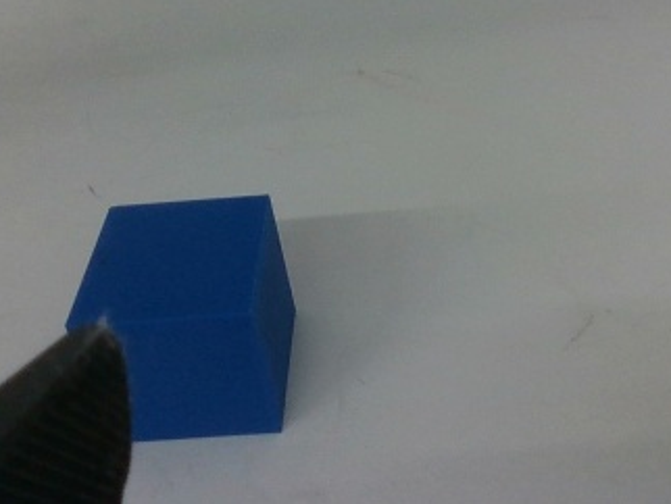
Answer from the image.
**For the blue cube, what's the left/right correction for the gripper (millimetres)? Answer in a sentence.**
It's 55 mm left.

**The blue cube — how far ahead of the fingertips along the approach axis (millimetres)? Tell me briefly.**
Roughly 128 mm.

